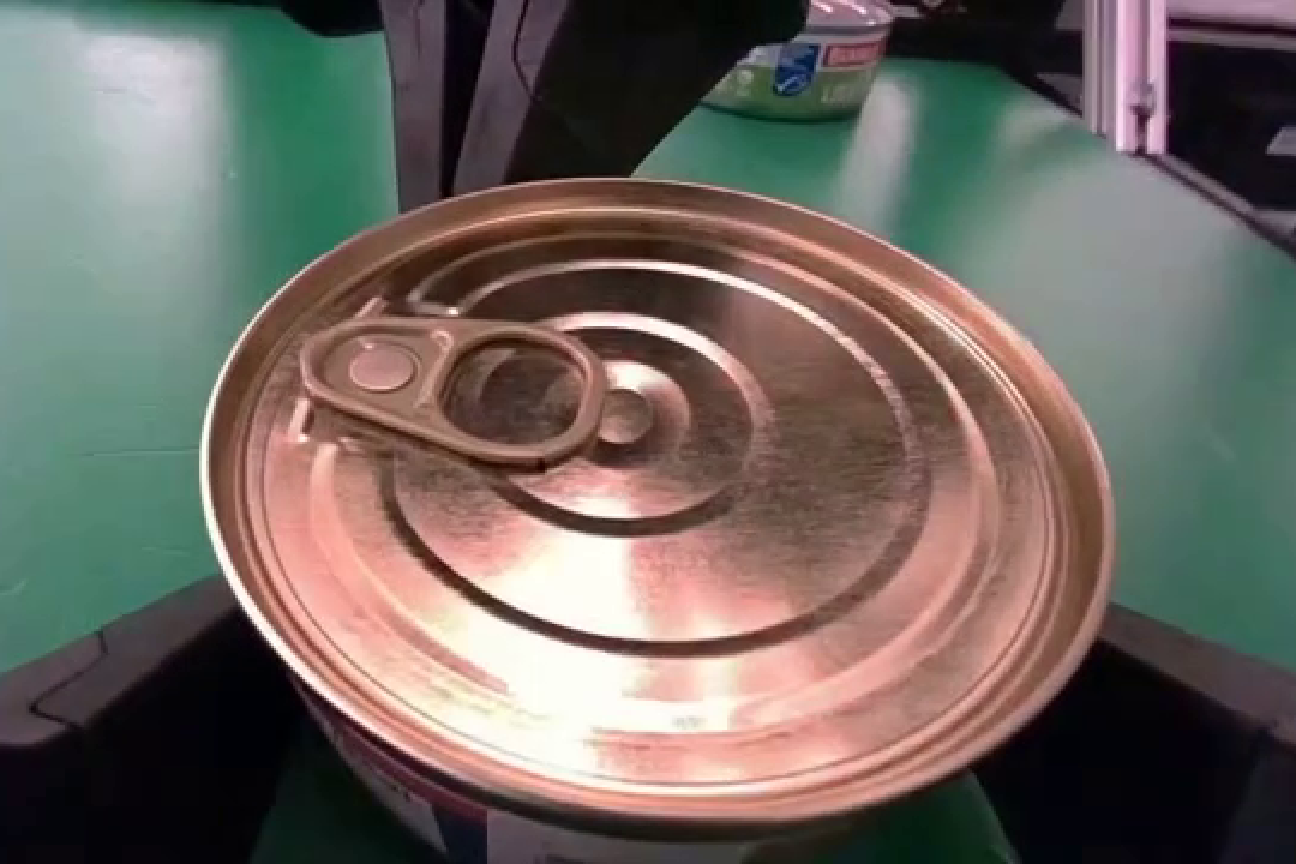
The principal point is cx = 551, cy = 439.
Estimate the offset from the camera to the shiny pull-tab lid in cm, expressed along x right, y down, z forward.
(-1.9, -0.9, 8.7)
